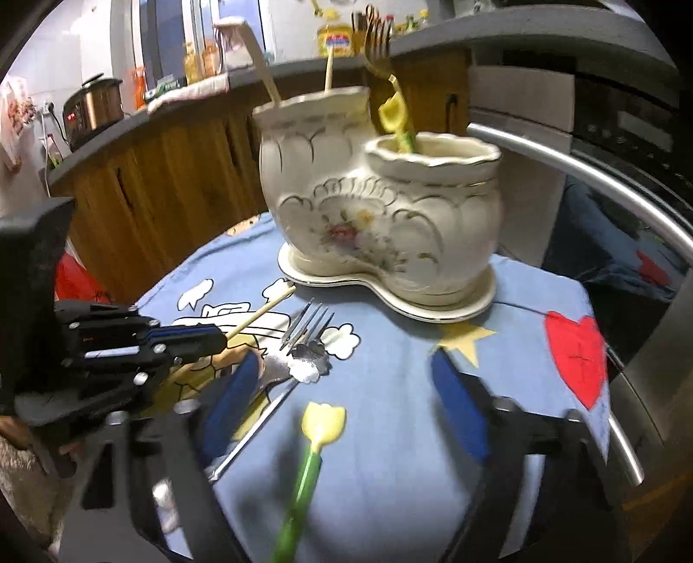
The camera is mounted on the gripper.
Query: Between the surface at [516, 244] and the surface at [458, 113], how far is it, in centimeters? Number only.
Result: 24.5
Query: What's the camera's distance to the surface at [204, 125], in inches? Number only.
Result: 23.9
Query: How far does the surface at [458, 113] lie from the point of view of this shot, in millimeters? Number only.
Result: 364
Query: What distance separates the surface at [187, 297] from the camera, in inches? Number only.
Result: 9.3
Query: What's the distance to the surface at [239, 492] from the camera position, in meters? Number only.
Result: 0.106
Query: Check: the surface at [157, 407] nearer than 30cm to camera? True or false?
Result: true
